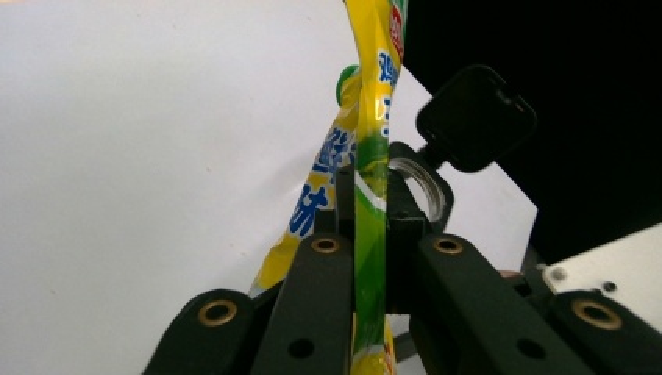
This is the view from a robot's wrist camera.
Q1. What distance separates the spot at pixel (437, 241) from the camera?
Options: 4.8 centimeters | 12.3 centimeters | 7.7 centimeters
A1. 7.7 centimeters

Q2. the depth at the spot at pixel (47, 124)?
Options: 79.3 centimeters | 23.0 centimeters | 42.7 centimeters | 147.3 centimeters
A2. 23.0 centimeters

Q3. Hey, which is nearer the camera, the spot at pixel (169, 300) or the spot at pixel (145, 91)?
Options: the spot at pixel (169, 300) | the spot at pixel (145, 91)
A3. the spot at pixel (169, 300)

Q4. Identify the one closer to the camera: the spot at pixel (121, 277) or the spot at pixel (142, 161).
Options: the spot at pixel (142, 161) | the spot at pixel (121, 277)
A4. the spot at pixel (121, 277)

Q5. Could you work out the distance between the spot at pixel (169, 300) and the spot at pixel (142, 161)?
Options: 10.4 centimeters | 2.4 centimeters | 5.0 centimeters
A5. 10.4 centimeters

